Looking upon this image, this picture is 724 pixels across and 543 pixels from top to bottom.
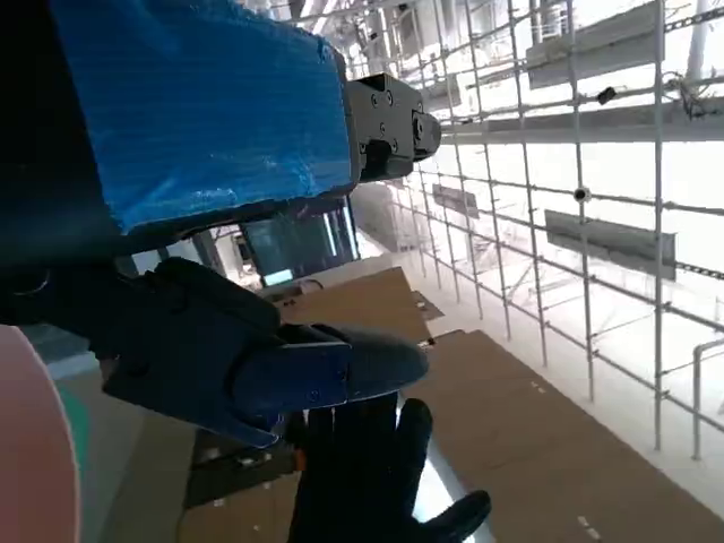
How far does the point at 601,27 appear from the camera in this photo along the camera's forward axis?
2315 millimetres

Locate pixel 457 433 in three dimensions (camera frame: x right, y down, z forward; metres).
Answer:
(0.571, 0.938, 2.604)

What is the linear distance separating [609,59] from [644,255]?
1.138 meters

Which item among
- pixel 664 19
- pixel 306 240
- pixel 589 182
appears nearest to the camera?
pixel 306 240

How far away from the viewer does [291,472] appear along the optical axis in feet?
8.236

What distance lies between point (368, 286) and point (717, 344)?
2258 millimetres

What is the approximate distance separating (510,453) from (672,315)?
1.255 metres

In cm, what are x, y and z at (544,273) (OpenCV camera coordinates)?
(152.5, -1.0, 366.7)

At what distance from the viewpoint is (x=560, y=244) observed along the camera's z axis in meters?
3.365

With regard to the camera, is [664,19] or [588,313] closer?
[664,19]

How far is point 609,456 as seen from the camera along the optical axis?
2271 mm

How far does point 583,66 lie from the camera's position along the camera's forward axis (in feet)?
8.304

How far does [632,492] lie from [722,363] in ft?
2.873

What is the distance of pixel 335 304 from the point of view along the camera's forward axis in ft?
11.844

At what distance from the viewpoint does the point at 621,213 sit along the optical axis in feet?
8.941

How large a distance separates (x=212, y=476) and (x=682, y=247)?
9.614 ft

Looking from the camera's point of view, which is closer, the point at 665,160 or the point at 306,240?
the point at 306,240

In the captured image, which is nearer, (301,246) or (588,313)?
(301,246)

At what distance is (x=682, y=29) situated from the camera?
1.934 meters

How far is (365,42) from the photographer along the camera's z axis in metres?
4.707

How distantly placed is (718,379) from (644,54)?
67.69 inches

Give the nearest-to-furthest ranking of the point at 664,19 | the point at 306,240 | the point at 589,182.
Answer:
the point at 306,240, the point at 664,19, the point at 589,182

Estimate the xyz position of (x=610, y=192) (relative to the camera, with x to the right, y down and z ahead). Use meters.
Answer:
(1.555, -0.508, 2.743)
